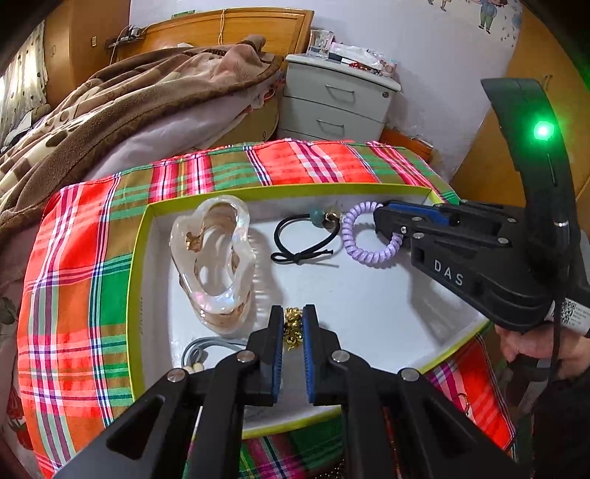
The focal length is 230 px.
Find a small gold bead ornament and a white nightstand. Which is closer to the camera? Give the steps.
Small gold bead ornament: pixel (292, 328), depth ≈ 12.2 cm
White nightstand: pixel (336, 100), depth ≈ 64.8 cm
Compare the depths: 12.2 < 64.8
Closer to the camera: small gold bead ornament
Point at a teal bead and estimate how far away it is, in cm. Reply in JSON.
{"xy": [316, 217], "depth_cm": 18.5}
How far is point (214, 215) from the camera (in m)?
0.151
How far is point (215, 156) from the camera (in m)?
0.226
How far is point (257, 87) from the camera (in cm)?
56.6
